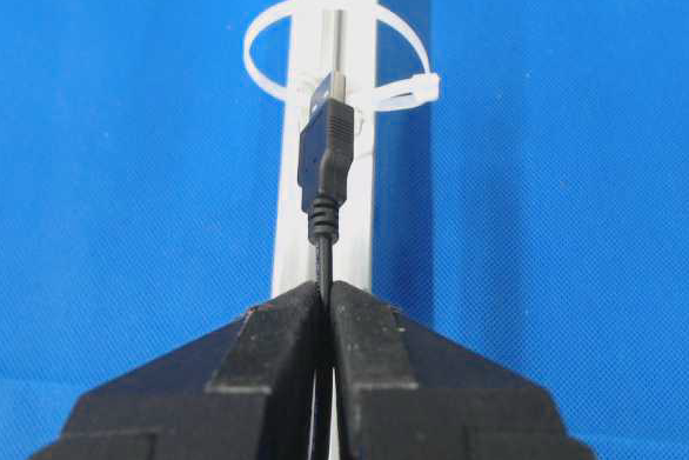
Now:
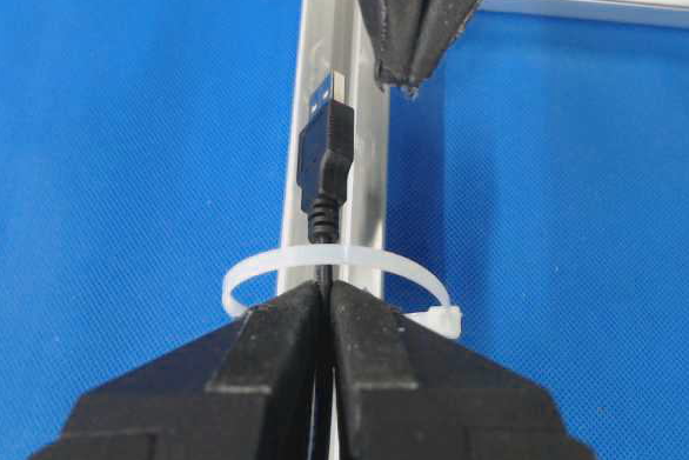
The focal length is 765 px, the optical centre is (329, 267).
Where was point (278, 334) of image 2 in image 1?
on the gripper
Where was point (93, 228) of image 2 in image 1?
[129, 51]
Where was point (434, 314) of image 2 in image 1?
[414, 79]
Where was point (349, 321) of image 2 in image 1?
on the gripper
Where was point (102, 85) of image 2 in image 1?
out of view
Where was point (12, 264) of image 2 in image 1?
[63, 80]
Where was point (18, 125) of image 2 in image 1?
out of view
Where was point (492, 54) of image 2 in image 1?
out of view
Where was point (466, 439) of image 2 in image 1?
on the gripper
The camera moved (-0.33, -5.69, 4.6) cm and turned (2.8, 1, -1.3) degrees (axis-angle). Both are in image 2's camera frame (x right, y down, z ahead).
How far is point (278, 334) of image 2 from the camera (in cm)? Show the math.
Same point in image 1: it moves with the camera, so can't triangulate
Depth by eye ~ 12.1 cm
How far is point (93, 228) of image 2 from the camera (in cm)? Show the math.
Same point in image 1: (129, 51)
Lens distortion: small
Without the rotation = (129, 51) rotated by (-2.8, -1, 1.3) degrees = (122, 85)
Shift in y = 85 - 228 = -143 px
Pixels from centre = 85 - 267 = -182 px
Depth = (focal length * move down - pixels from centre * move ahead) / shift = (765 * (-5.69) - (-182) * 4.6) / (-143) = (-4352.85 - (-837.2)) / (-143) = -3515.65 / (-143) = 24.6 cm
